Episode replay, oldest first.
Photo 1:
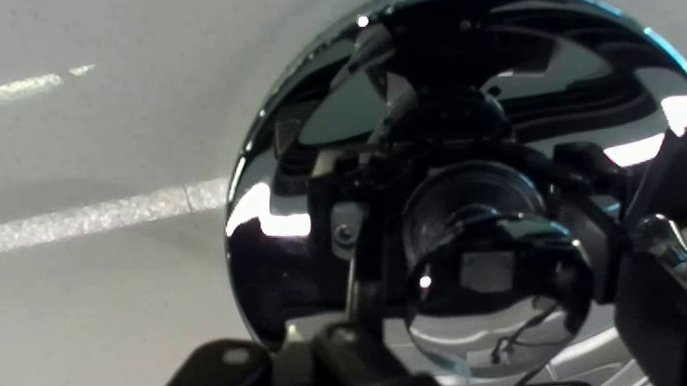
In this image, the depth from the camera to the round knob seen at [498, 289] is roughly 15.6 cm.
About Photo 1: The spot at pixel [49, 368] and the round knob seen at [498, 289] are 13.2 cm apart.
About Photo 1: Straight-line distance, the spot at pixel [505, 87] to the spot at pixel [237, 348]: 9.2 cm.
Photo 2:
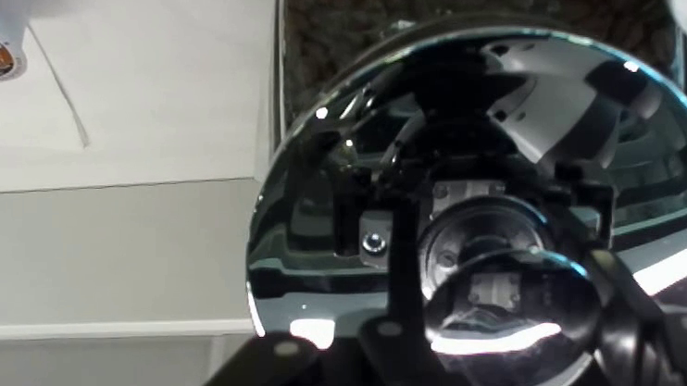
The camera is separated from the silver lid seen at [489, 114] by 17.2 cm.
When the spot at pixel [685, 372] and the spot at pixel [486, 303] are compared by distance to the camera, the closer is the spot at pixel [685, 372].
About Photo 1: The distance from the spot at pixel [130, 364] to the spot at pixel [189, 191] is 5.7 cm.
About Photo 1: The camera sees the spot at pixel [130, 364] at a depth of 19.9 cm.
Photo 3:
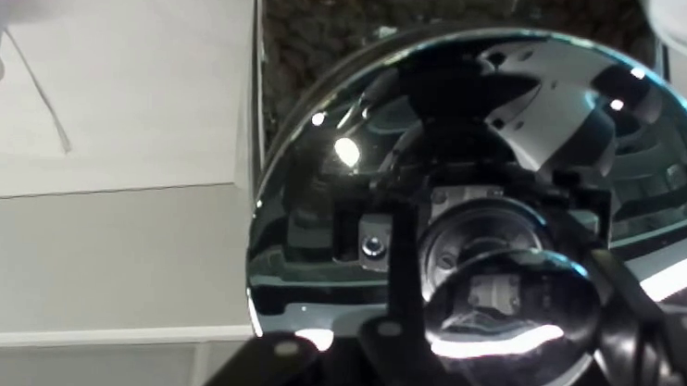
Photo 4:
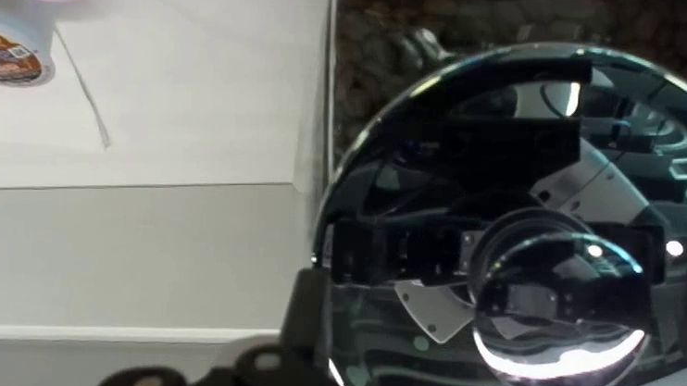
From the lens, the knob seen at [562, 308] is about 16.3 cm away.
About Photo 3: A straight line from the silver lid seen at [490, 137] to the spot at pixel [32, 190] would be 38.7 cm long.
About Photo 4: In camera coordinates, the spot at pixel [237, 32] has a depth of 32.8 cm.
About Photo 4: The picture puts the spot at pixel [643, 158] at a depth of 16.6 cm.
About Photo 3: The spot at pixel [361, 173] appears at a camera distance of 17.6 cm.
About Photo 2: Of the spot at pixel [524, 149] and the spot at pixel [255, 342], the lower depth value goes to the spot at pixel [255, 342].
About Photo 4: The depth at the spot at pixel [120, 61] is 35.5 cm.
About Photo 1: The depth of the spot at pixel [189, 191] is 18.1 cm.
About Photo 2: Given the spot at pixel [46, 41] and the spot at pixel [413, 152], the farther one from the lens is the spot at pixel [46, 41].
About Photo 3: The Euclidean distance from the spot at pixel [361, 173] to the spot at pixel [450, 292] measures 4.1 cm.
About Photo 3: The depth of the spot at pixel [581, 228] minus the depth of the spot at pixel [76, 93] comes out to -21.9 cm.
